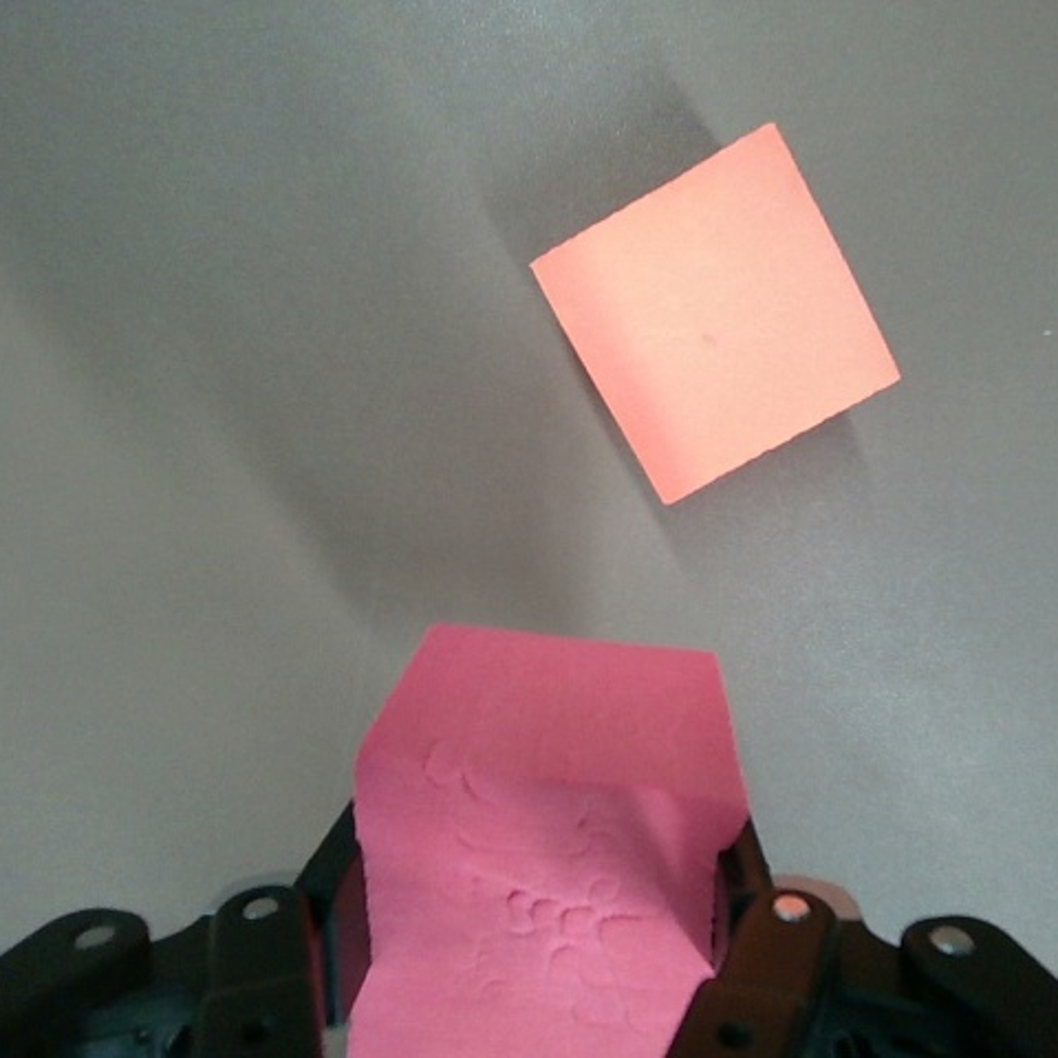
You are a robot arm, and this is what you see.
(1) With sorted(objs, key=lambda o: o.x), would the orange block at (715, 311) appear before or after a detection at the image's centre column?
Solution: After
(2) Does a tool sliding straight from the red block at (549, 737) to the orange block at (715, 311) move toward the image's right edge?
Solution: Yes
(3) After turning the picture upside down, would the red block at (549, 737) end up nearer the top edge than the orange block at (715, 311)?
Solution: Yes
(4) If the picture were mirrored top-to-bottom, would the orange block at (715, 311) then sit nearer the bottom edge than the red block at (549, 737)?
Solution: Yes
